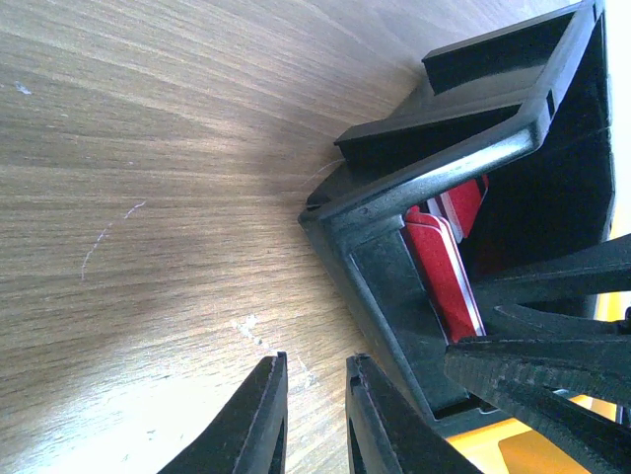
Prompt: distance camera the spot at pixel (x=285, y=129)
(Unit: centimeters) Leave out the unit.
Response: 14.1

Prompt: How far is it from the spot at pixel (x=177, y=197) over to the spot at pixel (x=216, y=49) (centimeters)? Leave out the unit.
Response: 4.9

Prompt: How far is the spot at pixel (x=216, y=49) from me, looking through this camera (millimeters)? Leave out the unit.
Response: 120

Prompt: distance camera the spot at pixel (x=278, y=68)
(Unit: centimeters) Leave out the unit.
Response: 13.8

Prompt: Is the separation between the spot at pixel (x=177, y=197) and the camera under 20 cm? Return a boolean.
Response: true

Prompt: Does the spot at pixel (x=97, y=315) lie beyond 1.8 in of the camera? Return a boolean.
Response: true

